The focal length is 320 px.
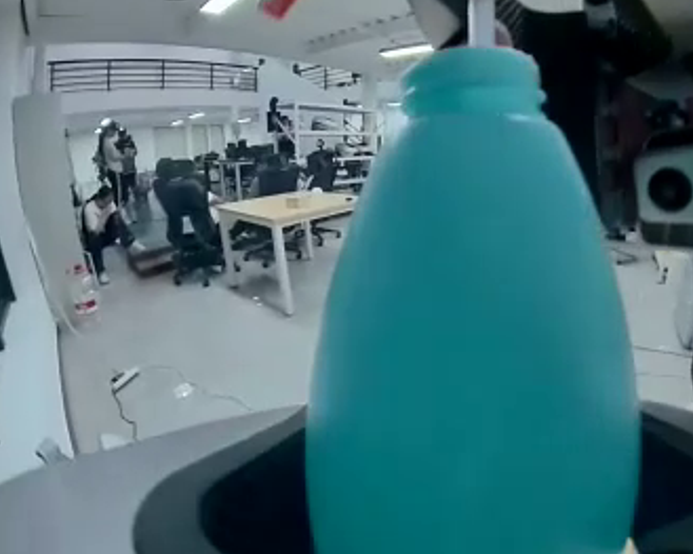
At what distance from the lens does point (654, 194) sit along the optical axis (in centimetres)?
8.1

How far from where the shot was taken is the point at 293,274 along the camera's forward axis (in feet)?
11.257

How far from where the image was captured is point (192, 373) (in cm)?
208.3

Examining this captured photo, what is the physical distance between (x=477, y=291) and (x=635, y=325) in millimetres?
2785

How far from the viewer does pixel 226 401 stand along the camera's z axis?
72.13 inches

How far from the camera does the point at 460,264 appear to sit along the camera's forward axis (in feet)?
0.210

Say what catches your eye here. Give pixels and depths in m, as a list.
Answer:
- spray bottle [477, 388]: 0.059 m

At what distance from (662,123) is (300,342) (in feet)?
7.638

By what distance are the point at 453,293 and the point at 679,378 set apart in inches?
92.53

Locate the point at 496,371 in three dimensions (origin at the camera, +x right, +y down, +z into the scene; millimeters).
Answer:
(29, 20, 58)

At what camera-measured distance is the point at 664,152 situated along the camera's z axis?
2.84 inches

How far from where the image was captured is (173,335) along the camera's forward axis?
2.515 metres

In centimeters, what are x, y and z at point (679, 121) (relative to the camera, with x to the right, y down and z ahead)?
(12.4, -6.2, 6.9)

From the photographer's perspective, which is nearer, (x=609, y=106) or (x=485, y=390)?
(x=485, y=390)

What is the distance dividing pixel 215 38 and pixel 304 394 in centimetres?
453.9

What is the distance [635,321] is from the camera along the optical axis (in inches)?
71.59

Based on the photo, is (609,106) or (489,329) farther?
(609,106)
